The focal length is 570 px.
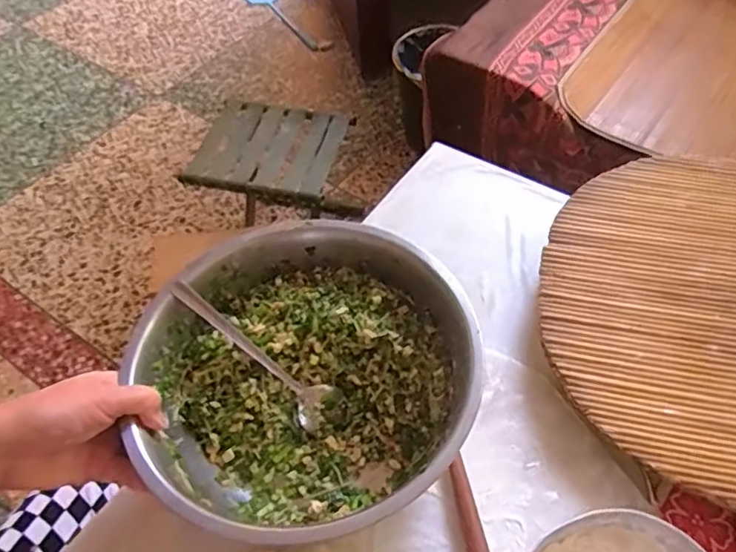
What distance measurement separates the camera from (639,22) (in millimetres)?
1161

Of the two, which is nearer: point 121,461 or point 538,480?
point 121,461

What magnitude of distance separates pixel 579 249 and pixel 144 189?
133.3 centimetres

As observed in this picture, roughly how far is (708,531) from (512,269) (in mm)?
313

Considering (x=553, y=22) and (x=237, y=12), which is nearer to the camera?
(x=553, y=22)

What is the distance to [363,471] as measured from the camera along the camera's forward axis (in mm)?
491

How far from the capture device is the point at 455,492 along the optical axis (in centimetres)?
46.1

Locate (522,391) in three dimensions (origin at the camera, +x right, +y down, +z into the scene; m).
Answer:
(0.148, 0.111, 0.531)

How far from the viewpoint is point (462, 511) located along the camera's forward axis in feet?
1.474

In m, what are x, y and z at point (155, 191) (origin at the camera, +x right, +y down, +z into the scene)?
(-0.566, -0.222, 1.601)

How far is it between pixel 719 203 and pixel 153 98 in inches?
65.80

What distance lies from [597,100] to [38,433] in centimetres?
103.0

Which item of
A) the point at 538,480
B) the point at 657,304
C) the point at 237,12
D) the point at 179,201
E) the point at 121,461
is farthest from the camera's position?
the point at 237,12

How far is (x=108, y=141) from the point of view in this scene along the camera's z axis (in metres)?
1.730

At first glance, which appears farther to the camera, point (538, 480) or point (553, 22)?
point (553, 22)

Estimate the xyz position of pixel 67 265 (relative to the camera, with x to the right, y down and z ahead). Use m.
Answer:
(-0.735, -0.022, 1.471)

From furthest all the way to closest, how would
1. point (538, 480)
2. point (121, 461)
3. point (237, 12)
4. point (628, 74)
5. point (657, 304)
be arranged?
point (237, 12) > point (628, 74) > point (657, 304) > point (538, 480) > point (121, 461)

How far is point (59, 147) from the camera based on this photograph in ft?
5.662

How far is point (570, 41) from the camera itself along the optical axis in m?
1.102

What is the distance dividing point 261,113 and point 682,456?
1.106 m

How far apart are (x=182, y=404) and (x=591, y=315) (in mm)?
378

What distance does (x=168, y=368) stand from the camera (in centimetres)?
48.4

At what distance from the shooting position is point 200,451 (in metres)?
0.497
